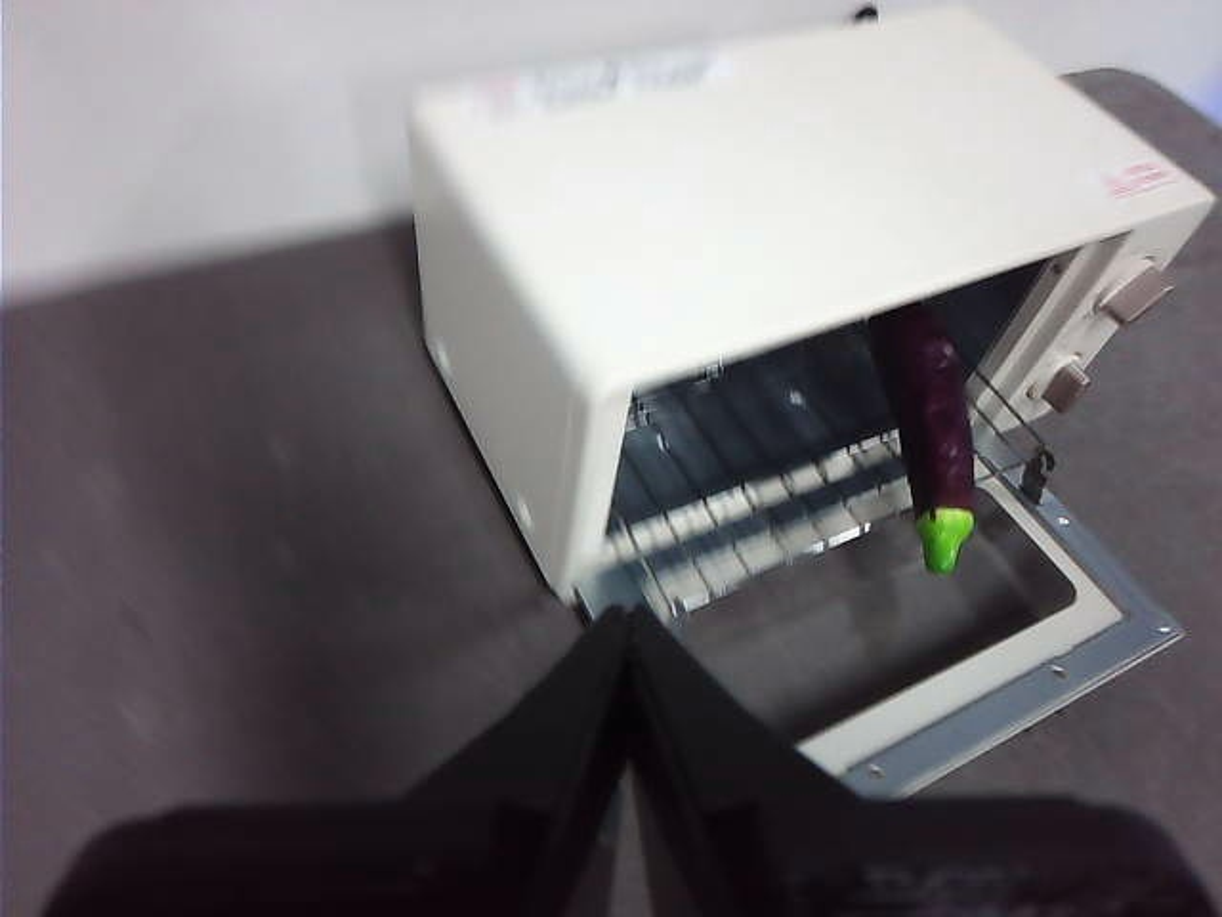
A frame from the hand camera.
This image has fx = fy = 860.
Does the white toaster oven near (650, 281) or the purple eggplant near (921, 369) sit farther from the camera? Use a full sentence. When the white toaster oven near (650, 281) and the purple eggplant near (921, 369) are compared by camera distance, the farther is the purple eggplant.
